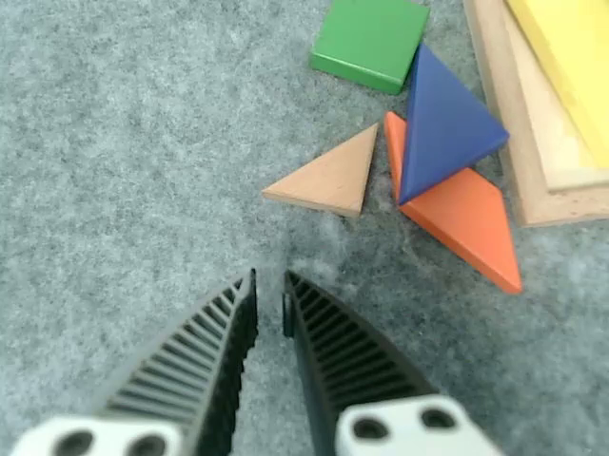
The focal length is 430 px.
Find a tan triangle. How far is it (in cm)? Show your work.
Pixel: (327, 179)
Edges: (318, 156), (353, 216)
Span in the image = √((353 − 318)² + (216 − 156)²) = 69 px
True span ≈ 2.4 cm
Distance = focal length × true span ÷ span in the image = 430 × 2.4 ÷ 69 = 15.0 cm
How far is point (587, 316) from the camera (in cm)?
14.3
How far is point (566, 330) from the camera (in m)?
0.142
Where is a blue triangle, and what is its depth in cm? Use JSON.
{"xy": [445, 118], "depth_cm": 14.7}
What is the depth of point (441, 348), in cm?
14.3
